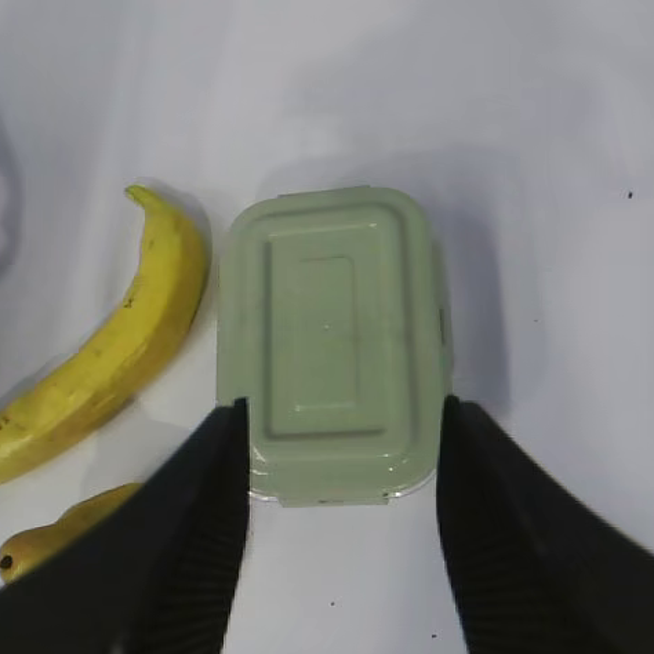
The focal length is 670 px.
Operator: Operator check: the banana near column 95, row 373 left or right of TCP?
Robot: Left
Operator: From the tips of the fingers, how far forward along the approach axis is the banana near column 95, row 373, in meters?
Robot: Around 0.205 m
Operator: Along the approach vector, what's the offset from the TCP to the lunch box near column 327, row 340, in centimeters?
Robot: Around 17.1 cm
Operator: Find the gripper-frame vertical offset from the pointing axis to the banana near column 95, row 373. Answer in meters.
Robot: Down 0.101 m
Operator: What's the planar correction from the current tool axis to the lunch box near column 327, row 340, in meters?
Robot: Left 0.003 m, down 0.066 m
